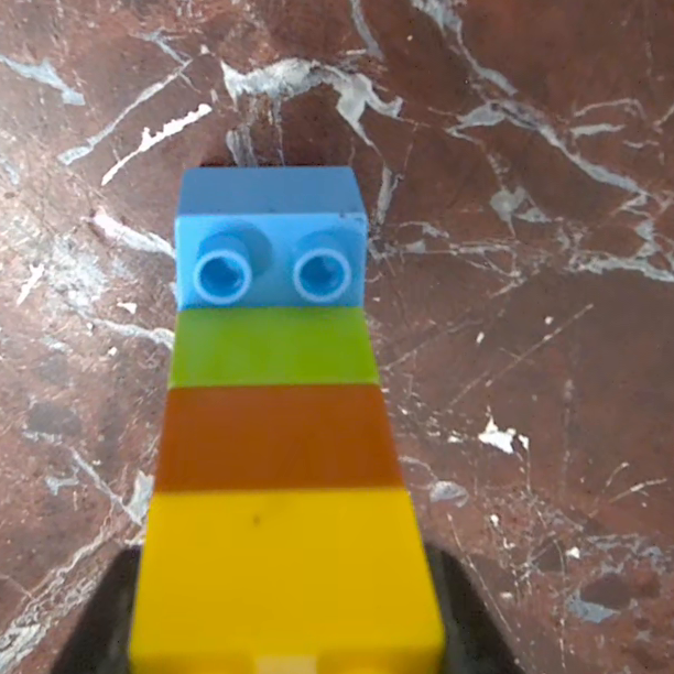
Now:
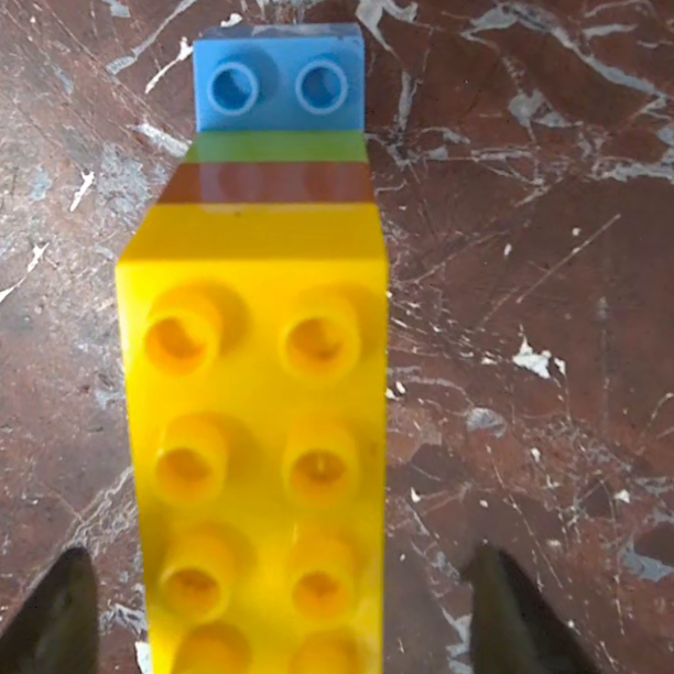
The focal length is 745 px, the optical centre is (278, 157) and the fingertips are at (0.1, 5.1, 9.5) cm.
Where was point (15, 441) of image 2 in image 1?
out of view
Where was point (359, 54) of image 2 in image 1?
[357, 216]
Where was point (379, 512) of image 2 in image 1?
out of view
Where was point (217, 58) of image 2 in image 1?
[204, 238]
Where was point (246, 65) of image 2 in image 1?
[237, 249]
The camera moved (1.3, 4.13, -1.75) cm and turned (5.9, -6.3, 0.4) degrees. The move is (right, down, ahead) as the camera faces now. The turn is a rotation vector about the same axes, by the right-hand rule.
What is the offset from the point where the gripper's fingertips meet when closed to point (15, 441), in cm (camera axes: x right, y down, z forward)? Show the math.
Match in image 1: out of view, so can't triangulate
Estimated depth: about 23.2 cm
Right of the camera: about -8.2 cm
Down from the camera: about 8.2 cm
From the fingertips = (right, down, depth) - fingertips = (-8.2, 8.2, 23.2) - (0.1, 5.1, 9.5) = (-8.3, 3.1, 13.7) cm
Between the fingers? no
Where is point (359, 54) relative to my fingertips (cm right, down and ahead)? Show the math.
Match in image 1: (357, 216)
Lens distortion: small
With the camera's turn undone = (357, 216) rotated by (-5.9, 6.3, -0.4) degrees = (444, 295)
Shift in y = 295 - 54 = 241 px
Pixels from centre = 295 - 157 = 138 px
Depth = (focal length * move down - pixels from centre * move ahead) / shift = (745 * 4.13 - 138 * (-1.75)) / 241 = (3076.85 - (-241.5)) / 241 = 3318.35 / 241 = 13.8 cm
Right of the camera = (x - centre x) * depth / focal length = (359 - 278) * 13.8 / 745 = 1.5 cm
Down from the camera = (y - centre y) * depth / focal length = (54 - 157) * 13.8 / 745 = -1.9 cm
From the fingertips = (right, down, depth) - fingertips = (1.5, -1.9, 13.8) - (0.1, 5.1, 9.5) = (1.4, -7.0, 4.3) cm
Between the fingers? no
